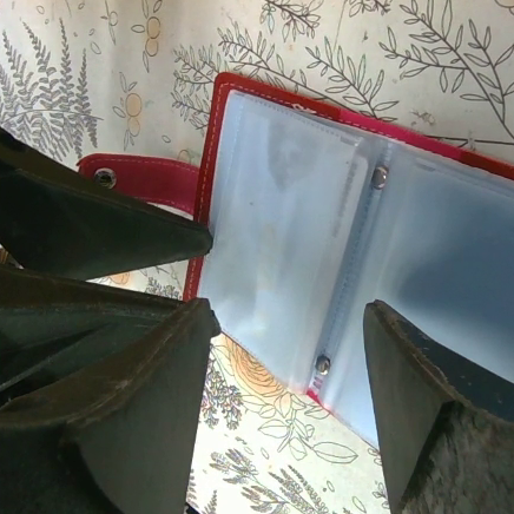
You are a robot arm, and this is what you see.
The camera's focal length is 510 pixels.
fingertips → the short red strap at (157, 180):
10 centimeters.
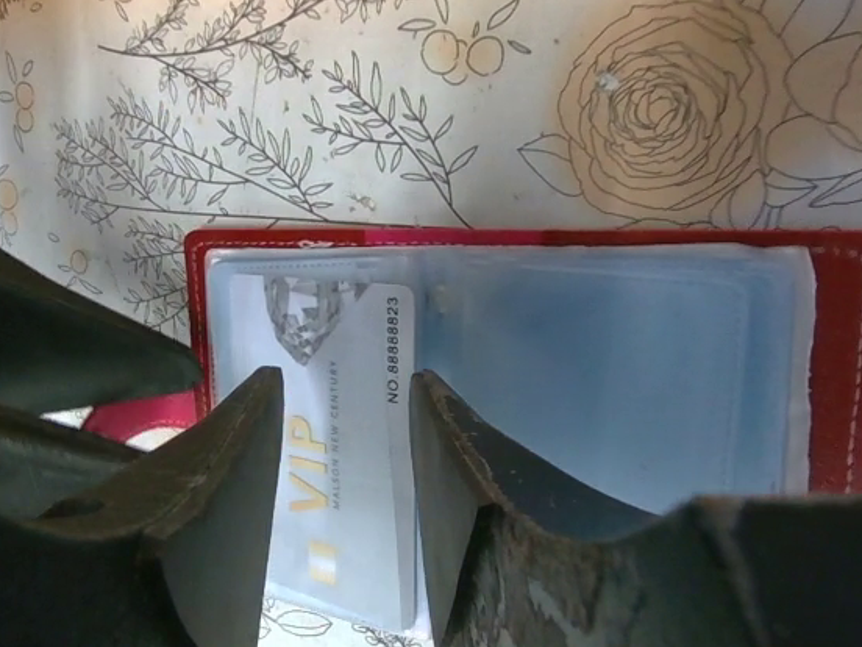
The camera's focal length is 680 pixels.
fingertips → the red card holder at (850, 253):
10 centimeters.
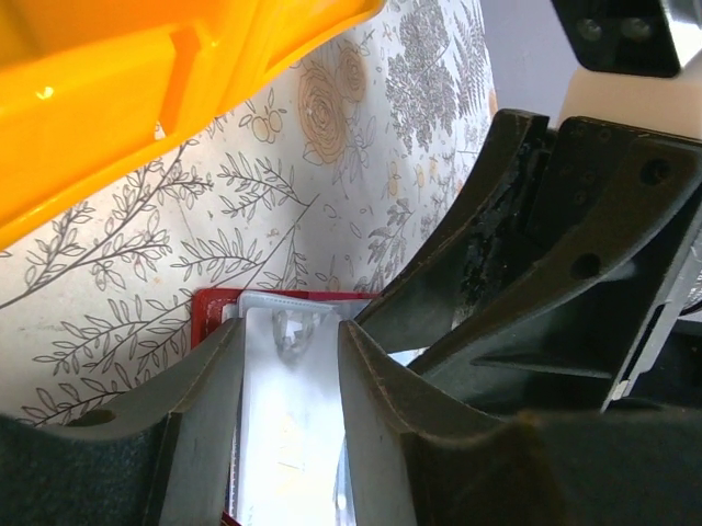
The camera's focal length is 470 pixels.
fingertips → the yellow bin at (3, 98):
10 centimeters.
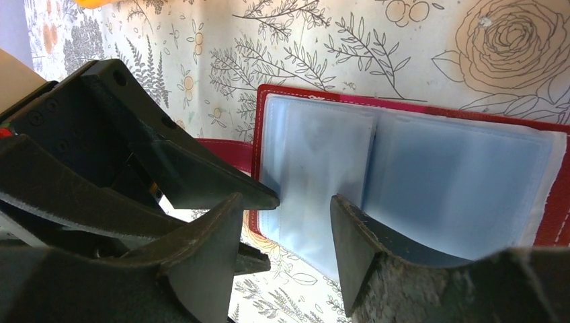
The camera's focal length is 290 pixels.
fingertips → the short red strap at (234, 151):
8 centimeters.
